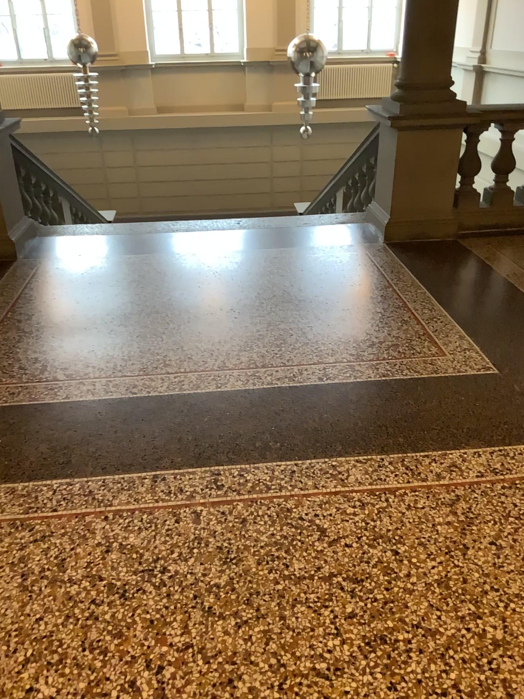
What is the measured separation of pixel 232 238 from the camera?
479cm

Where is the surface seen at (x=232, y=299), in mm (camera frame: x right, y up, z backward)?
(-182, 306, -3670)

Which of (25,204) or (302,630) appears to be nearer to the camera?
(302,630)

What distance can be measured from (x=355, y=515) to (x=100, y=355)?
1.63 metres

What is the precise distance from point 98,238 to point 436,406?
3.24 metres

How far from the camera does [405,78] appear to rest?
417 centimetres

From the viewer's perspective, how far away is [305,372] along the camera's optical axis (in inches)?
113

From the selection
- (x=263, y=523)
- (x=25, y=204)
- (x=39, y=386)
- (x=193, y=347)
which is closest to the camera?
(x=263, y=523)

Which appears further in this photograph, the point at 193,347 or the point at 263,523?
the point at 193,347

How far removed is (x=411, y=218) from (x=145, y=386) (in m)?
2.70

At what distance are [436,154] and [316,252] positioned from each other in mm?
1114

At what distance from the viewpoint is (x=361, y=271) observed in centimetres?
406

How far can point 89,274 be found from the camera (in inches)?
160

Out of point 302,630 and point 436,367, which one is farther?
point 436,367

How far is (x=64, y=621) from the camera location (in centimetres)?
167

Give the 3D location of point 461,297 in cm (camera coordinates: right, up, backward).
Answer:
(122, 32, -362)

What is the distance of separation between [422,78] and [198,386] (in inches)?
114

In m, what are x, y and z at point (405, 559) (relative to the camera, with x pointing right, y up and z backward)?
(0.45, -0.65, -1.85)

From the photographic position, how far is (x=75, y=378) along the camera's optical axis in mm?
2857

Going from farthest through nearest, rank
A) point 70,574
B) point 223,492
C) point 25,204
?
1. point 25,204
2. point 223,492
3. point 70,574

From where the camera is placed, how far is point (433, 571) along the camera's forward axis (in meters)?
1.81

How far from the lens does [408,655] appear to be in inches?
62.0

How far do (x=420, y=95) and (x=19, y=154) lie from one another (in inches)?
117
